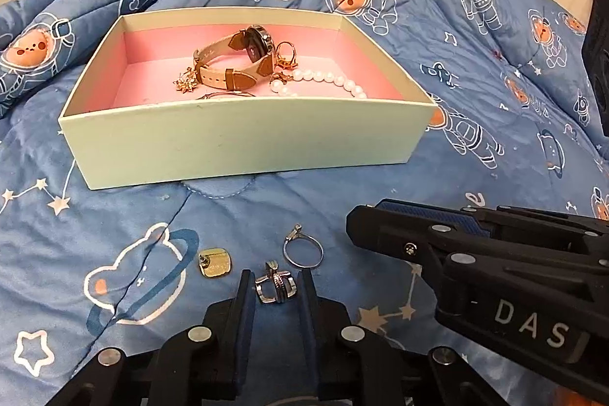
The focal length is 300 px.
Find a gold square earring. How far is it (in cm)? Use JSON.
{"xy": [215, 263], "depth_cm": 12.7}
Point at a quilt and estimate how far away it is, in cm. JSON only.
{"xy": [34, 262], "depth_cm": 10.5}
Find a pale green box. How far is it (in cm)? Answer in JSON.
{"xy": [239, 145], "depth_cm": 14.4}
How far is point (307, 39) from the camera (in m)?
0.248
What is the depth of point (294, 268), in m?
0.132
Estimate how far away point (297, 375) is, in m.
0.100
